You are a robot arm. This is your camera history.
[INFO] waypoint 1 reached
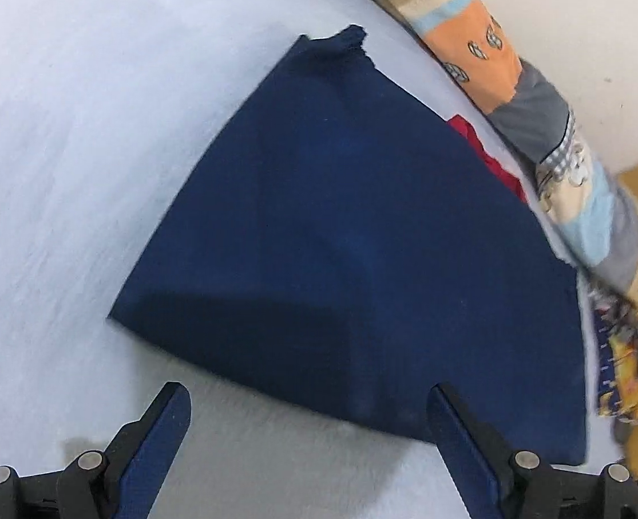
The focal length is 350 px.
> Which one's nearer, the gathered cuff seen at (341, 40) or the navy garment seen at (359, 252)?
The navy garment.
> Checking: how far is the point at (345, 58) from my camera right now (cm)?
26.8 cm.
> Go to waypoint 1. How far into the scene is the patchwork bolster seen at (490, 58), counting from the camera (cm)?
46.0 cm.
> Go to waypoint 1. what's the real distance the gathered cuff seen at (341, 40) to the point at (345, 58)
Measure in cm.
2.0 cm.
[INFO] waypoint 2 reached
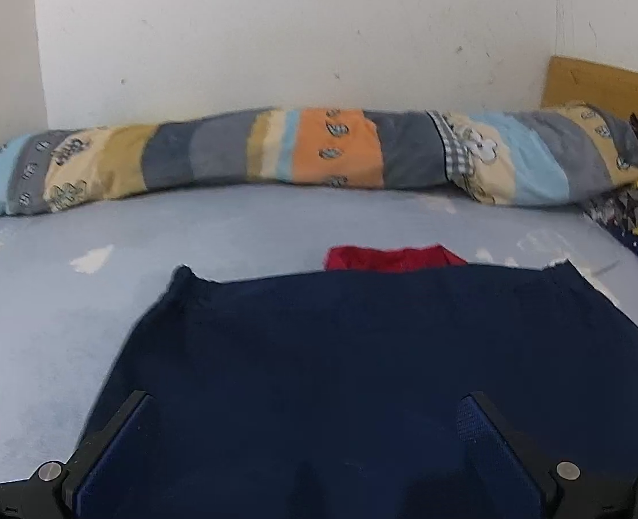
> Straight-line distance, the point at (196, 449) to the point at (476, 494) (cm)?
18.4 cm.
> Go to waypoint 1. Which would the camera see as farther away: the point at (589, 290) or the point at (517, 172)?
The point at (589, 290).
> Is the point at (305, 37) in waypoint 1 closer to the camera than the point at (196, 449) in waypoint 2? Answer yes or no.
No.
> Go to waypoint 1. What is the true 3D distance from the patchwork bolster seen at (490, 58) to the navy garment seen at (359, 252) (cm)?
48.7 cm.
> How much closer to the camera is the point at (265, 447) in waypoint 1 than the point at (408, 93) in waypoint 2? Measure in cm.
93.6 cm.
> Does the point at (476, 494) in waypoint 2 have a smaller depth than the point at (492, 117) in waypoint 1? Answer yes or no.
Yes.
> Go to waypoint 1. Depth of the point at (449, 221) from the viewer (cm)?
27.4 cm.
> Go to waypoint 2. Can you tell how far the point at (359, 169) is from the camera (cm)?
63.8 cm.
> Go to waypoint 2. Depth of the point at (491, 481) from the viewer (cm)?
7.1 cm.
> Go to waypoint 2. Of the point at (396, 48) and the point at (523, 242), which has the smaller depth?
The point at (523, 242).
